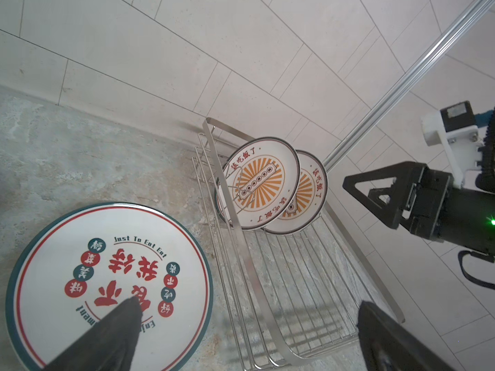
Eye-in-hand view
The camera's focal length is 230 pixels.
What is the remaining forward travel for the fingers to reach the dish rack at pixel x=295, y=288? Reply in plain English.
Looking down the gripper's axis, the fingertips are behind the dish rack by 24.9 cm.
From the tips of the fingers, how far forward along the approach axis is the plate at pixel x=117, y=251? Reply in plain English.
The forward offset of the plate at pixel x=117, y=251 from the gripper's fingertips along the gripper's pointing direction is 15.5 cm.
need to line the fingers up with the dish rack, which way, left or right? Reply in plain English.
Compared with the jaws, the dish rack is off to the right.
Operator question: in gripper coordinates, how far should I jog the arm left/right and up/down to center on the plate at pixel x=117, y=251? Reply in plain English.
Aligning the claw with the plate at pixel x=117, y=251 in the tool frame takes 15.9 cm left and 11.3 cm down.
